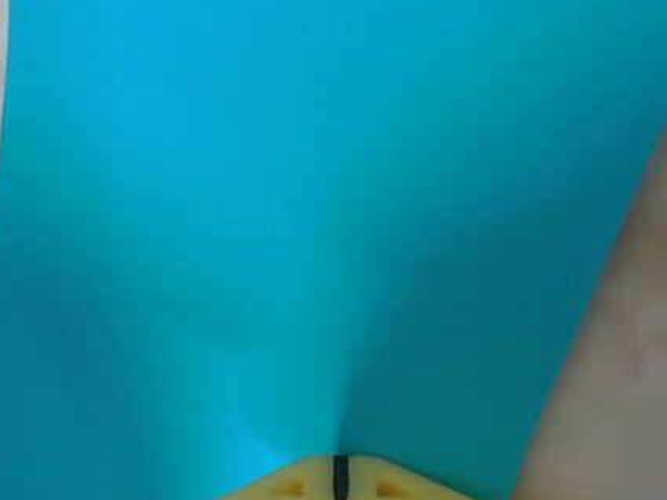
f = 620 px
> Say the depth of the spot at pixel (544,268). (in centimeters) Round it. Use a full sentence.
From the viewpoint of this photo, the spot at pixel (544,268) is 7 cm away.
> depth of the spot at pixel (623,388)
(in centimeters) Round it. Use a full sentence.
The distance between the lens and the spot at pixel (623,388) is 7 cm.
> Any idea how far the spot at pixel (623,388) is from the spot at pixel (413,458)? (in centimeters) Round it. Use a full sentence.
A straight line from the spot at pixel (623,388) to the spot at pixel (413,458) would be 3 cm long.
